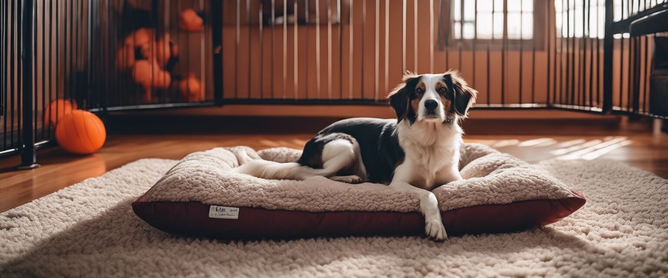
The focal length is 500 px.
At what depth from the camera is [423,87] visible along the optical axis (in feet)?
5.83

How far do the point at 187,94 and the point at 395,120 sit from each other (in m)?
3.08

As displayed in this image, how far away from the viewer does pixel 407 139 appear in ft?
5.99

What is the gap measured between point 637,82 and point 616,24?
0.68m

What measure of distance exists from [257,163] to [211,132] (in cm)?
265

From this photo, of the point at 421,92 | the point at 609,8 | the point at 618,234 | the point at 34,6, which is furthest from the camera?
the point at 609,8

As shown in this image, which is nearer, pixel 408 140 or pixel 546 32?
pixel 408 140

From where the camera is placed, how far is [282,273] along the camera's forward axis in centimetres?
117

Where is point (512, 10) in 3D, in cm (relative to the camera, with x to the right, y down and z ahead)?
(175, -126, 492)

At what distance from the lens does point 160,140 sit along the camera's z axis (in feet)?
12.5

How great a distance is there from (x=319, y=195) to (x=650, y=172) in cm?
176

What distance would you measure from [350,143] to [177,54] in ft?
10.5

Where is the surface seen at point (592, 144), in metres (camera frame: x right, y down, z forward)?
(1.83, 0.04, 3.55)

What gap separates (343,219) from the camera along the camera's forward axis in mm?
1453

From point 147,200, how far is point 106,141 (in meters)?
2.53

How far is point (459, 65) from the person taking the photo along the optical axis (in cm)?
448

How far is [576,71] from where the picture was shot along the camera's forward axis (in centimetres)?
495

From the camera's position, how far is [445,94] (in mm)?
1786

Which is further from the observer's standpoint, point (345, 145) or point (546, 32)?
point (546, 32)

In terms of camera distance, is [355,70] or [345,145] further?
[355,70]

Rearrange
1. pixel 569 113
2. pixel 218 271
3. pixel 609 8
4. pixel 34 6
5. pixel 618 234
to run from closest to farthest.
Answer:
1. pixel 218 271
2. pixel 618 234
3. pixel 34 6
4. pixel 609 8
5. pixel 569 113

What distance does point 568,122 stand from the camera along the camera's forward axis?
4715mm

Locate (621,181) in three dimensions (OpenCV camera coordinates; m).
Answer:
(1.23, 0.18, 2.14)
